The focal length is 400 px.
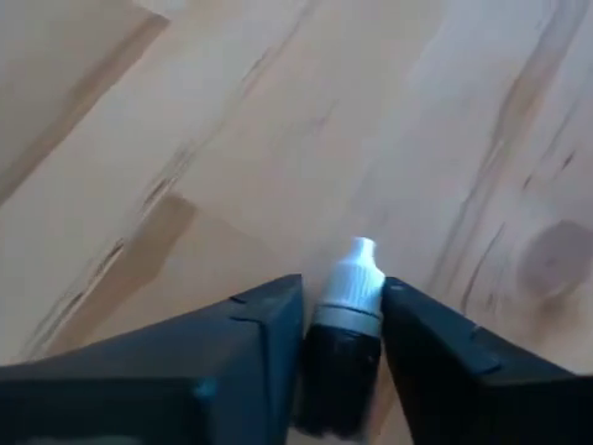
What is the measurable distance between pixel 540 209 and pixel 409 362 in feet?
0.200

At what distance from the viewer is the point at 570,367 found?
0.095m

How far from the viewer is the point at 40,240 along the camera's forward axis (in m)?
0.115

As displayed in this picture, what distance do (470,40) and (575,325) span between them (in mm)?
93

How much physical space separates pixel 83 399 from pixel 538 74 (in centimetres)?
14.4

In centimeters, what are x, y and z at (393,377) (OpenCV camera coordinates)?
(2.3, 3.7, 9.3)

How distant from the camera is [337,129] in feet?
0.397

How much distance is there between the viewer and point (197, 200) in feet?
0.380

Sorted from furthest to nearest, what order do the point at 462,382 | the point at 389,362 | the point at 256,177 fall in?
the point at 256,177
the point at 389,362
the point at 462,382

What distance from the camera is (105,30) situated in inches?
5.50

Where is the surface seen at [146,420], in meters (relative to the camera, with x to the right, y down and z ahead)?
(-0.013, 0.018, 0.036)

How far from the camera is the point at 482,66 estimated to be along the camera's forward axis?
0.126 m

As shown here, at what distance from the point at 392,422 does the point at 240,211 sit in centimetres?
6.6

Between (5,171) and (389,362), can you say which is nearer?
(389,362)

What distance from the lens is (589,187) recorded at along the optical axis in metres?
0.110

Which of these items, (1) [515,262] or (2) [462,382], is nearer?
(2) [462,382]

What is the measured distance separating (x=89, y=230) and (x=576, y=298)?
0.436 feet

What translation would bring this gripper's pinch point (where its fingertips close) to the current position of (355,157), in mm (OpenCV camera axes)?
(3, -37, 9)

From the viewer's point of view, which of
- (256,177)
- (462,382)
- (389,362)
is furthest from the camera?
(256,177)

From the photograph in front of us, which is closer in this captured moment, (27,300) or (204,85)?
(27,300)

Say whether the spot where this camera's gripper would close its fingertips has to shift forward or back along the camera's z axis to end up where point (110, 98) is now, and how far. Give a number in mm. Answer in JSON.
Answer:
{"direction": "forward", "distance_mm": 21}

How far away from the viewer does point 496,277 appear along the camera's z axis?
103 millimetres

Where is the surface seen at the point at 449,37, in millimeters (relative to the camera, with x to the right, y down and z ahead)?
(51, -61, 130)

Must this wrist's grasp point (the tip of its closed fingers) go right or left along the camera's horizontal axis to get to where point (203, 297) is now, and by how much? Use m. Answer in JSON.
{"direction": "left", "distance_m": 0.039}

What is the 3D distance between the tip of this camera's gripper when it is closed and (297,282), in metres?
0.017

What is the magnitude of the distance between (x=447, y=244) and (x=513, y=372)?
0.054m

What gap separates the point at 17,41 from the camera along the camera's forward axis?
14.0 cm
